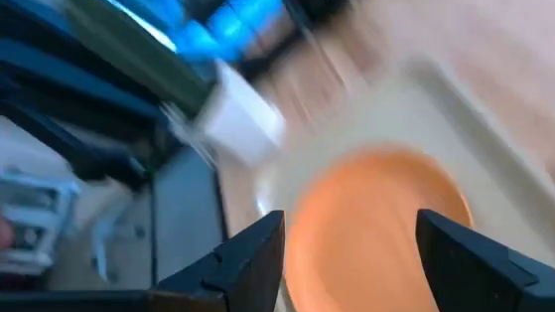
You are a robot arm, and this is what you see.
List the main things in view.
Orange dish, pale tray, white block-like object, black gripper fingers
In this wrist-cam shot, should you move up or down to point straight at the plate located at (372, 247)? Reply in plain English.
To aim directly at the plate located at (372, 247), the end effector must shift, in its own camera frame, down.
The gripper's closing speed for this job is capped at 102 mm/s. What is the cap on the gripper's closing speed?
102 mm/s
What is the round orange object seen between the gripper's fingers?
A plate or shallow dish
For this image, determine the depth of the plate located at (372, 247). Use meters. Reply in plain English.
In this image, the depth of the plate located at (372, 247) is roughly 0.412 m.
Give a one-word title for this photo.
Tabletop
